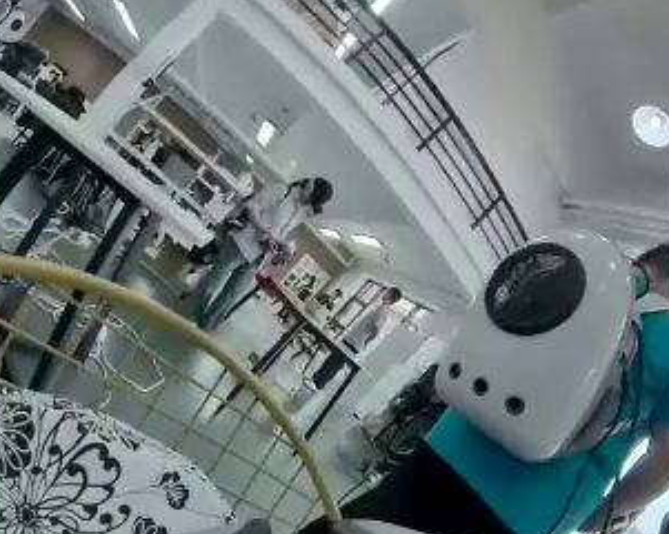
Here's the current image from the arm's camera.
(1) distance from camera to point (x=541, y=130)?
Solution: 15.3 feet
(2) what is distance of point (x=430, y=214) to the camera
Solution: 12.9 feet
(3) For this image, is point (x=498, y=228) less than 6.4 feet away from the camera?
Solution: no
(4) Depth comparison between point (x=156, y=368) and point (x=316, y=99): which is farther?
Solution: point (x=316, y=99)
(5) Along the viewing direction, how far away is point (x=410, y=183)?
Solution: 12.4 feet
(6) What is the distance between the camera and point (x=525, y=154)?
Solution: 15.4 feet
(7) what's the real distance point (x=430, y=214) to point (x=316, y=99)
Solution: 5.7 feet
